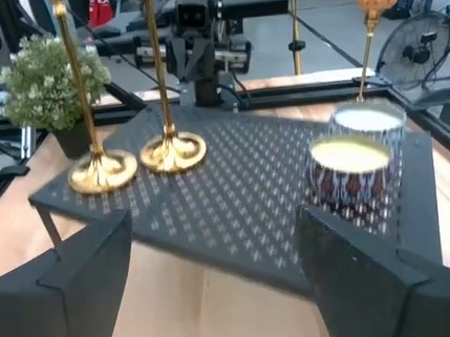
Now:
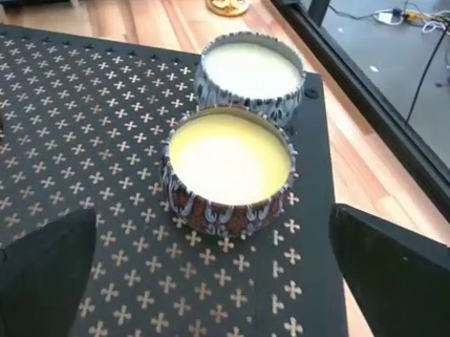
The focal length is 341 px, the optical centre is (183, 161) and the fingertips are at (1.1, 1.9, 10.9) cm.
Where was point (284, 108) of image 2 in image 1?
[390, 138]
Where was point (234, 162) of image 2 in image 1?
[352, 156]
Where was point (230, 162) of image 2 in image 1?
[349, 156]
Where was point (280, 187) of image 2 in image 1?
[382, 166]
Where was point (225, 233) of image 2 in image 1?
[345, 195]
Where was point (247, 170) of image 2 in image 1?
[360, 159]
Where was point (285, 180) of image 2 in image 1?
[386, 163]
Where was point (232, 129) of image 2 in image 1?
[352, 145]
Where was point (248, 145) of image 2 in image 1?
[362, 151]
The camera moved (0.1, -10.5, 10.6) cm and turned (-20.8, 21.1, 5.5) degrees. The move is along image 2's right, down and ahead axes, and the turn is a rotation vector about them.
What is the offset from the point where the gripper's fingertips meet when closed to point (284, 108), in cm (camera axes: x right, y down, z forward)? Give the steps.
In image 1: (390, 138)
Lens distortion: small
Without the rotation = (390, 138) rotated by (20.8, -21.1, -5.5) degrees = (246, 2)
Parallax in y = 2 − 108 = -106 px
Pixels from centre = 2 − 161 = -159 px
Depth = (focal length × move down − pixels from centre × move ahead) / parallax = (341 × (-10.5) − (-159) × 10.6) / (-106) = (-3580.5 − (-1685.4)) / (-106) = -1895.1 / (-106) = 17.9 cm
Right of the camera = (x − centre x) × depth / focal length = (284 − 183) × 17.9 / 341 = 5.3 cm
Down from the camera = (y − centre y) × depth / focal length = (108 − 161) × 17.9 / 341 = -2.8 cm
Offset = (right, down, depth) − fingertips = (5.3, -2.8, 17.9) − (1.1, 1.9, 10.9) = (4.2, -4.7, 7.0) cm
Would closing now pinch that exact spot? no
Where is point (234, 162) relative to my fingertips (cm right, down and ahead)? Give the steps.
In image 1: (352, 156)
Lens distortion: small
Without the rotation = (352, 156) rotated by (20.8, -21.1, -5.5) degrees = (213, 22)
Parallax in y = 22 − 162 = -140 px
Pixels from centre = 22 − 161 = -139 px
Depth = (focal length × move down − pixels from centre × move ahead) / parallax = (341 × (-10.5) − (-139) × 10.6) / (-140) = (-3580.5 − (-1473.4)) / (-140) = -2107.1 / (-140) = 15.1 cm
Right of the camera = (x − centre x) × depth / focal length = (234 − 183) × 15.1 / 341 = 2.3 cm
Down from the camera = (y − centre y) × depth / focal length = (162 − 161) × 15.1 / 341 = 0.0 cm
Offset = (right, down, depth) − fingertips = (2.3, 0.0, 15.1) − (1.1, 1.9, 10.9) = (1.2, -1.9, 4.2) cm
Would closing now pinch that exact spot? no
